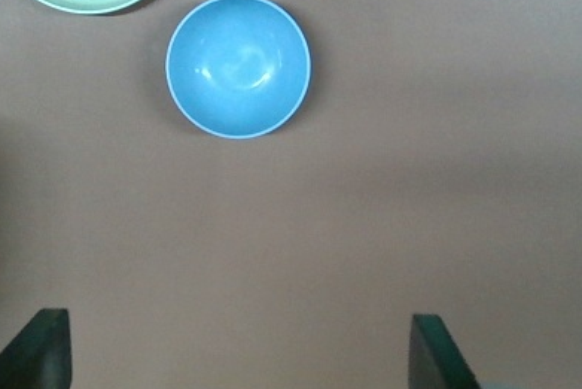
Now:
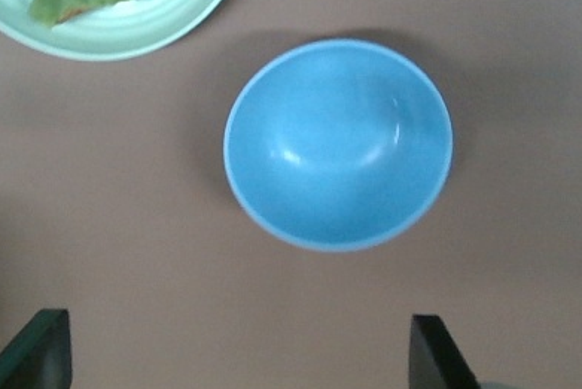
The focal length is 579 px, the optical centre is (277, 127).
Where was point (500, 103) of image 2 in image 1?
[349, 50]
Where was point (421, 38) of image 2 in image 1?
[295, 7]
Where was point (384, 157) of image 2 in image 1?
[270, 77]
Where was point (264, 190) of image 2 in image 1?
[193, 100]
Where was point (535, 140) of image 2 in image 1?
[374, 76]
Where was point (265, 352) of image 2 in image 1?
[197, 245]
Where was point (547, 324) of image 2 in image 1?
[398, 217]
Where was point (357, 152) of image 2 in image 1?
[256, 82]
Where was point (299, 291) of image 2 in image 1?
[221, 193]
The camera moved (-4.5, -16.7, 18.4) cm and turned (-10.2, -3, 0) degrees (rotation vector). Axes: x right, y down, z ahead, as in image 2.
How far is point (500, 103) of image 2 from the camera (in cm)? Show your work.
In image 1: (349, 50)
Lens distortion: small
With the camera's turn undone = (349, 50) rotated by (10.2, 3, 0) degrees = (384, -60)
Shift in y = -60 - 103 = -163 px
Pixels from centre = -60 - 127 = -187 px
Depth = (focal length * move down - pixels from centre * move ahead) / shift = (579 * (-16.7) - (-187) * 18.4) / (-163) = (-9669.3 - (-3440.8)) / (-163) = -6228.5 / (-163) = 38.2 cm
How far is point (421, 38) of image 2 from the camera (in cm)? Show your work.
In image 1: (295, 7)
Lens distortion: small
With the camera's turn undone = (295, 7) rotated by (10.2, 3, 0) degrees = (327, -106)
Shift in y = -106 - 38 = -144 px
Pixels from centre = -106 - 127 = -233 px
Depth = (focal length * move down - pixels from centre * move ahead) / shift = (579 * (-16.7) - (-233) * 18.4) / (-144) = (-9669.3 - (-4287.2)) / (-144) = -5382.1 / (-144) = 37.4 cm
